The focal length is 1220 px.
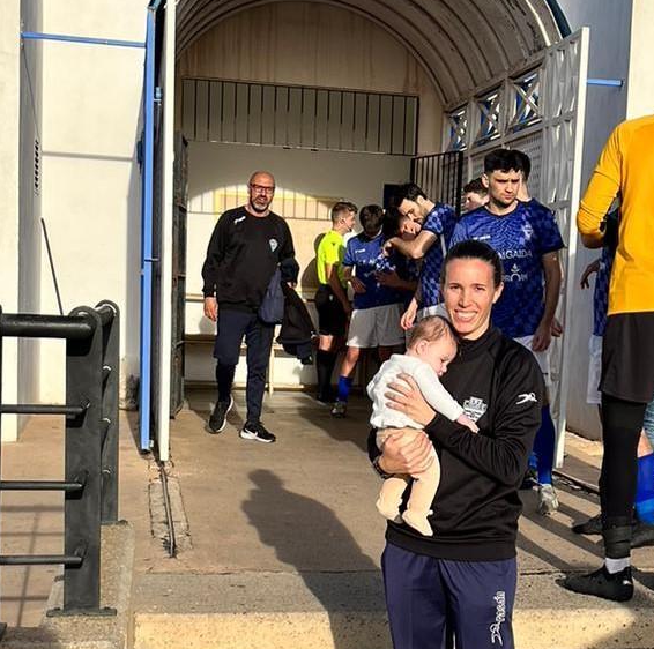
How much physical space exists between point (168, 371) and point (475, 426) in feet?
15.0

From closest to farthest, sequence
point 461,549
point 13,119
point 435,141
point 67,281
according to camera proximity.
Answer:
point 461,549 → point 13,119 → point 67,281 → point 435,141

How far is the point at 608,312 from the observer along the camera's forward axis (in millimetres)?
5079

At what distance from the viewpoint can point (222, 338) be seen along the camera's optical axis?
9.05 meters

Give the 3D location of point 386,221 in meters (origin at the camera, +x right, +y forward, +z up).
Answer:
(0.48, 9.73, 0.82)

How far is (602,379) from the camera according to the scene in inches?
198

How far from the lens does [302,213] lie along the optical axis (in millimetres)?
13589

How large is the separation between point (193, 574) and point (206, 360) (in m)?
8.34

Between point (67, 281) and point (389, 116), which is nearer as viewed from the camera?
point (67, 281)

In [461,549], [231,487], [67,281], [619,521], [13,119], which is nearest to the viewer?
[461,549]

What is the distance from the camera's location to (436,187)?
1272 centimetres

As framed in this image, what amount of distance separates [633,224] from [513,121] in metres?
5.25

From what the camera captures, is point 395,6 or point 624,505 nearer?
point 624,505

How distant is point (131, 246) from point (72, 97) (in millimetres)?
1361

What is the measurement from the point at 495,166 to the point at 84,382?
11.0 feet

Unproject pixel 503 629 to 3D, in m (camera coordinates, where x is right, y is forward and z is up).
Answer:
(0.52, 3.54, -0.90)

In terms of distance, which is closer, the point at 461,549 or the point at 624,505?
the point at 461,549

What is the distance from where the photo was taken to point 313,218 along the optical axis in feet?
44.7

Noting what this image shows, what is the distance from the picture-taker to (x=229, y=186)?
43.9 feet

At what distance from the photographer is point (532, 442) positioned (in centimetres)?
345

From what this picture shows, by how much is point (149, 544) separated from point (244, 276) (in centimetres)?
354

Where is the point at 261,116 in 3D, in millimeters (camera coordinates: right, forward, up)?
(-690, 13410, 2240)

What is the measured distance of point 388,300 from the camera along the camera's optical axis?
9.73 meters
